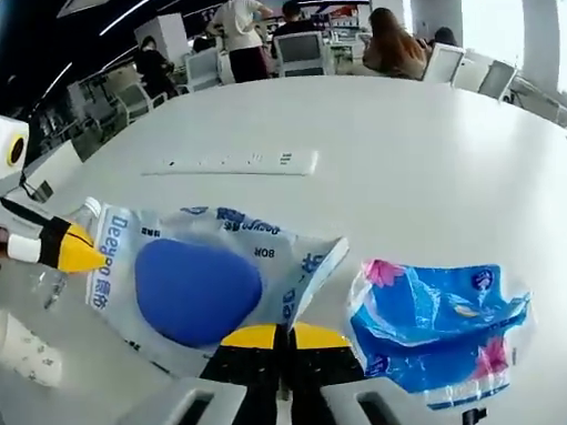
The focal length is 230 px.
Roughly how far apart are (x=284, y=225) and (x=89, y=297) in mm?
212

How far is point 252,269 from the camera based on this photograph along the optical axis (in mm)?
146

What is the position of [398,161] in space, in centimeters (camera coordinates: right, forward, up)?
(15.0, 27.5, 6.7)

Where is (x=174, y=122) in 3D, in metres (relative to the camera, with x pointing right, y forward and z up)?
(-0.297, 0.561, 0.249)

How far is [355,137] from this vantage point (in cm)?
33.4

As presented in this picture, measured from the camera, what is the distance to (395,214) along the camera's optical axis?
21.1cm

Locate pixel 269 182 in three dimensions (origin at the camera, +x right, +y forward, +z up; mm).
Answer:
(-17, 278, 36)

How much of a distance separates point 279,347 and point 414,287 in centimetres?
10.5

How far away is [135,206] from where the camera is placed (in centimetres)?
29.1

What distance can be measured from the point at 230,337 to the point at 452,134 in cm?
44.1

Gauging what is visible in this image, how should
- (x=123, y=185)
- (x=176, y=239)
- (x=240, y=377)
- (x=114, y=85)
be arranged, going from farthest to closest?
(x=114, y=85)
(x=123, y=185)
(x=176, y=239)
(x=240, y=377)

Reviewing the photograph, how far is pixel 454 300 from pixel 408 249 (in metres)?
0.065

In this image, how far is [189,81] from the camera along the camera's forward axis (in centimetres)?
227.9

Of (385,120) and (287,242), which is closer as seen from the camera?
(287,242)

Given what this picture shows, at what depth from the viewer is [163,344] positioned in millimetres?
139

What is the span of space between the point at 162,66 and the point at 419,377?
3.829 meters

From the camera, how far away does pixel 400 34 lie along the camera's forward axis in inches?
44.57

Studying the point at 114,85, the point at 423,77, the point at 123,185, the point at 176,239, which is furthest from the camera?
the point at 114,85

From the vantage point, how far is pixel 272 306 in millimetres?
130

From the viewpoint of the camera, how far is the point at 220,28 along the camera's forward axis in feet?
5.749

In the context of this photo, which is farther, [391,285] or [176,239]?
[176,239]

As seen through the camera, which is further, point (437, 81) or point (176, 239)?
point (437, 81)

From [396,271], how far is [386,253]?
30 mm
